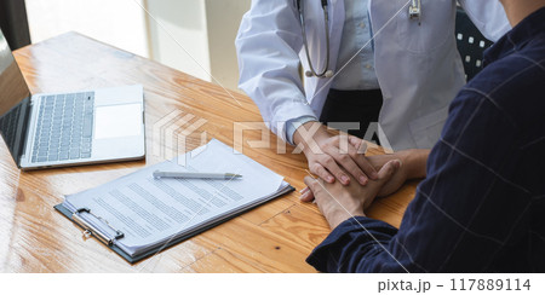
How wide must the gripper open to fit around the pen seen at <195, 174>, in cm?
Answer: 1.0 centimeters
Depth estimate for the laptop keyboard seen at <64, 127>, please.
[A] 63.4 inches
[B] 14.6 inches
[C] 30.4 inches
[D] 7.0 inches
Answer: [A]
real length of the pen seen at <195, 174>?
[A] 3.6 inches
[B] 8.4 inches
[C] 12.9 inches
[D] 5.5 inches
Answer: [D]
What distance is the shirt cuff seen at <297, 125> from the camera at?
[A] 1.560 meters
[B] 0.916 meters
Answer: [A]
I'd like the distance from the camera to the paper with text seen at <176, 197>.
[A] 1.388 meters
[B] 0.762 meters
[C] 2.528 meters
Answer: [A]
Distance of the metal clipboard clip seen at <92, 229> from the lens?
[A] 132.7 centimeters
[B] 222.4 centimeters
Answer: [A]
